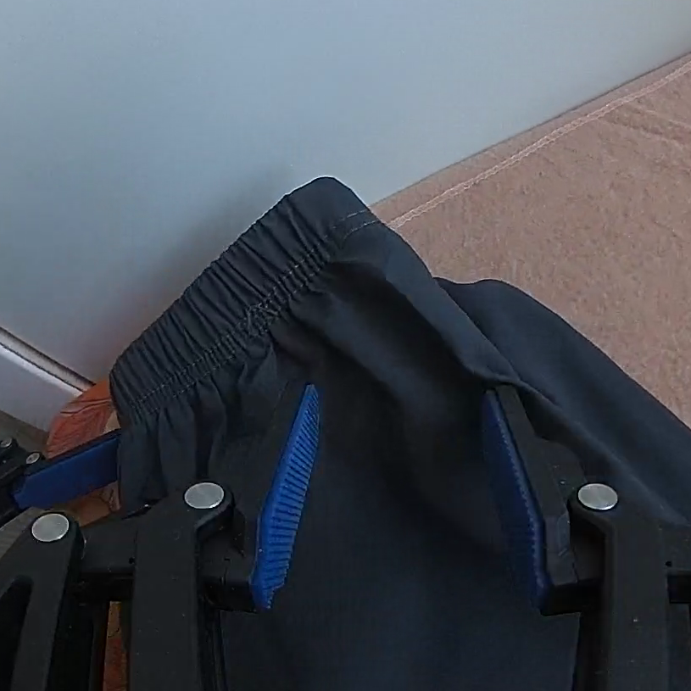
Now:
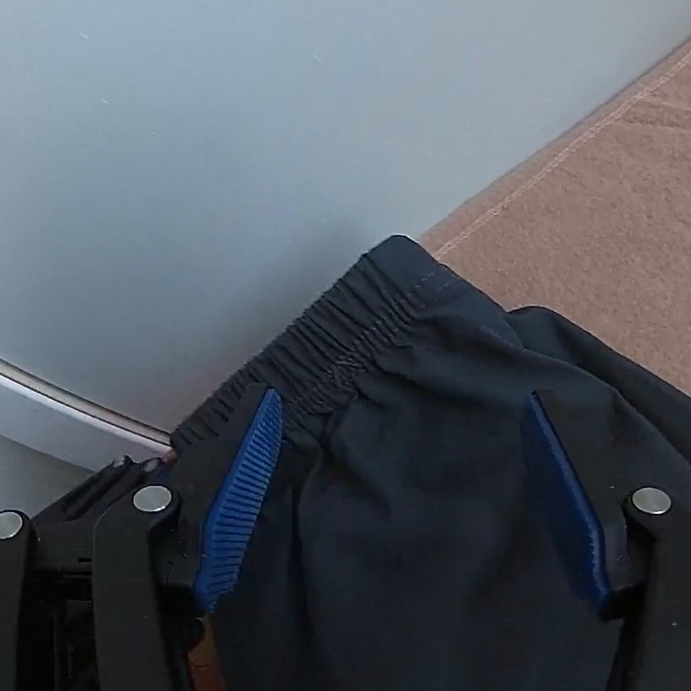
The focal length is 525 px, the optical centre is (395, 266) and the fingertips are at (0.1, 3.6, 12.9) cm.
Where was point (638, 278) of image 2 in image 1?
[610, 272]
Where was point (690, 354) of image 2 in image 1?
[658, 353]
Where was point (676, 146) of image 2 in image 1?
[657, 153]
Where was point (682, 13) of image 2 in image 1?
[675, 32]
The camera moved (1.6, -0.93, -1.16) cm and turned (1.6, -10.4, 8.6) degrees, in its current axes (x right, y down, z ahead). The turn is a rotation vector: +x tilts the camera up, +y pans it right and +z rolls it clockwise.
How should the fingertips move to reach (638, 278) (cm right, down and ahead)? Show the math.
In image 1: (610, 272)
Lens distortion: large, but it mostly cancels out here
Without the rotation = (610, 272) rotated by (-1.6, 10.4, -8.6) degrees = (731, 245)
Disparity in x = 731 − 638 = 93 px
Pixels from centre = 731 − 395 = 336 px
Depth = (focal length × move right − pixels from centre × move ahead) ÷ disparity = (525 × 1.6 − 336 × (-1.16)) ÷ 93 = (840 − (-389.76)) ÷ 93 = 1229.76 ÷ 93 = 13.2 cm
Right of the camera ≈ 6.6 cm
Down from the camera ≈ 0.3 cm
From the fingertips = (right, down, depth) − fingertips = (6.6, 0.3, 13.2) − (0.1, 3.6, 12.9) = (6.5, -3.3, 0.3) cm
Between the fingers? no
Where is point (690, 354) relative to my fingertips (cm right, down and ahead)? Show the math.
In image 1: (658, 353)
Lens distortion: large, but it mostly cancels out here
Without the rotation = (658, 353) rotated by (-1.6, 10.4, -8.6) degrees = (805, 326)
Disparity in x = 805 − 690 = 115 px
Pixels from centre = 805 − 395 = 410 px
Depth = (focal length × move right − pixels from centre × move ahead) ÷ disparity = (525 × 1.6 − 410 × (-1.16)) ÷ 115 = (840 − (-475.6)) ÷ 115 = 1315.6 ÷ 115 = 11.4 cm
Right of the camera ≈ 7.3 cm
Down from the camera ≈ 2.2 cm
From the fingertips = (right, down, depth) − fingertips = (7.3, 2.2, 11.4) − (0.1, 3.6, 12.9) = (7.2, -1.4, -1.5) cm
Between the fingers? no
